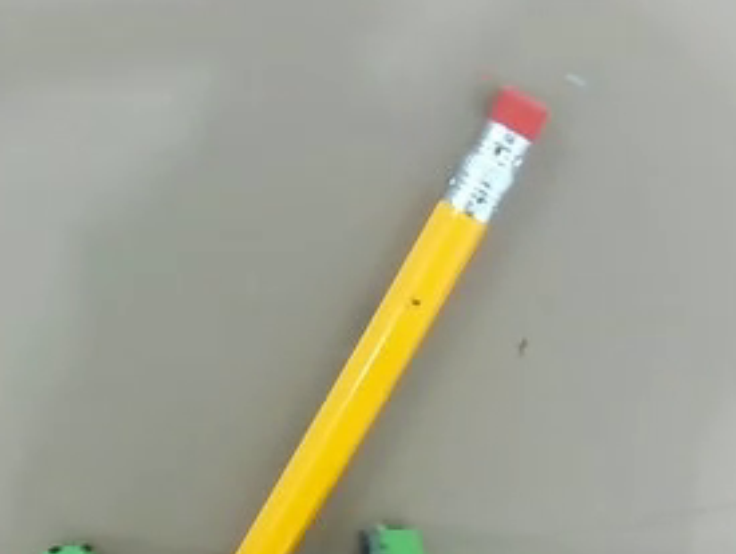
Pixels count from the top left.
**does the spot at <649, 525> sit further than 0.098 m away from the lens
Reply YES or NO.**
YES

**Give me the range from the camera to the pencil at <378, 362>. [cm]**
13.5 cm

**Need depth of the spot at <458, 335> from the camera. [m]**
0.139 m

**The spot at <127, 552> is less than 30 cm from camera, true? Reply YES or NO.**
YES

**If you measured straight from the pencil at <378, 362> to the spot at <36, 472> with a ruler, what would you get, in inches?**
2.1 in

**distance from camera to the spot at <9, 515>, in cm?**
13.7 cm

